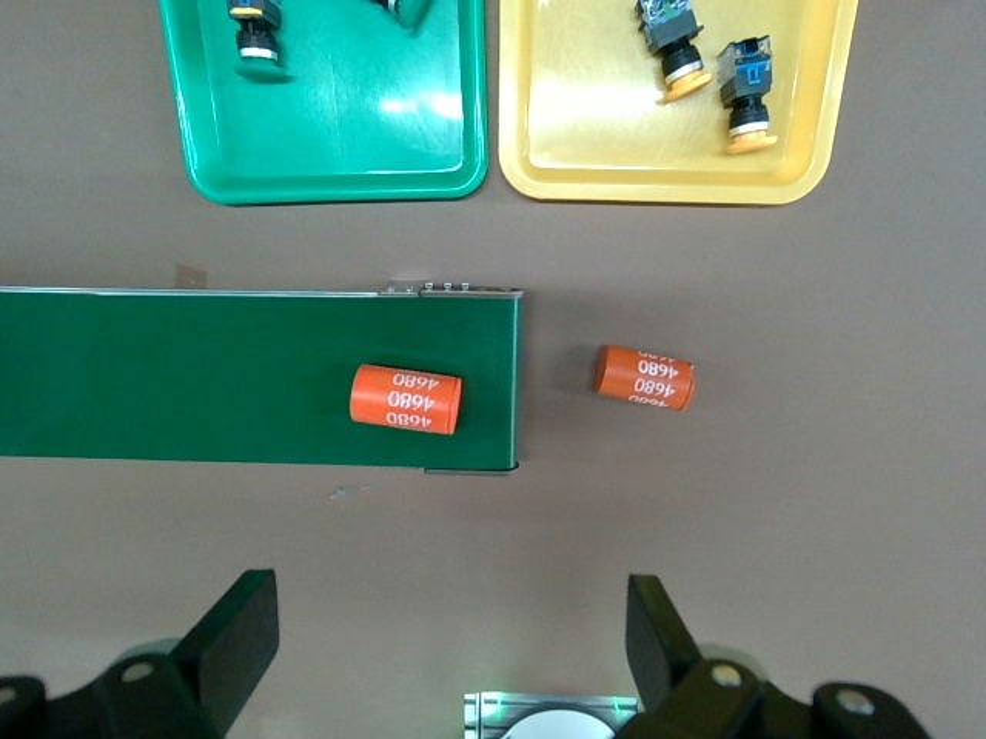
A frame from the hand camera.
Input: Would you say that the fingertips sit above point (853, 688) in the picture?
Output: Yes.
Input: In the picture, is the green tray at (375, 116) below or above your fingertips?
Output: In the picture, the green tray at (375, 116) is above the fingertips.
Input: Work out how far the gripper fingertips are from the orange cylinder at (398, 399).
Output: I estimate 12.5 in.
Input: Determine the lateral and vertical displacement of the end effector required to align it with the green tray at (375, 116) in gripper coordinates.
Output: You'd move 3.5 in to the left and 9.2 in up.
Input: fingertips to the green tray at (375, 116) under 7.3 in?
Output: no
